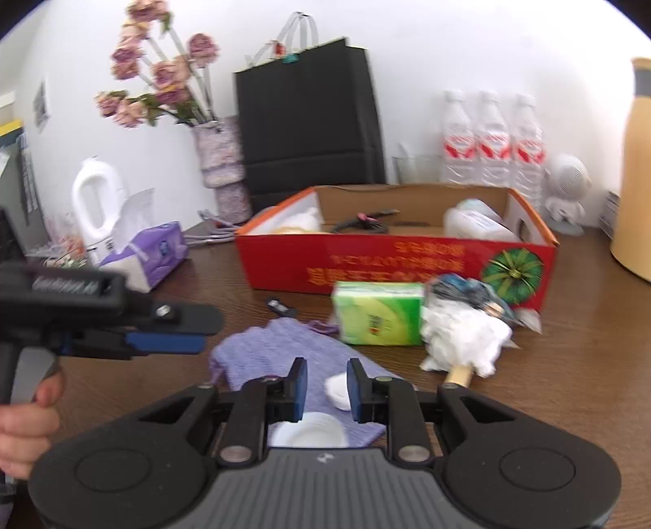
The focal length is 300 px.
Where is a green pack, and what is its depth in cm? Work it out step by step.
Location: (374, 313)
Opposite edges: (336, 313), (420, 314)
Size in pixels = sqrt((420 - 336)^2 + (314 - 313)^2) = 84 px
Actual size ≈ 6.3 cm
Depth = focal length * actual size / size in pixels = 300 * 6.3 / 84 = 22.5 cm
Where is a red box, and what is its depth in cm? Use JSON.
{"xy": [279, 261], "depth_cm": 31.6}
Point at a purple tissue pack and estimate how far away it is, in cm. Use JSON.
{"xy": [157, 250], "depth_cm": 40.9}
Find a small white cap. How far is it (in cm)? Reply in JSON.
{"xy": [451, 94], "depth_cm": 39.0}
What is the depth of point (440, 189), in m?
0.415
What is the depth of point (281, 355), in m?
0.232
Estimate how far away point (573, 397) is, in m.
0.152
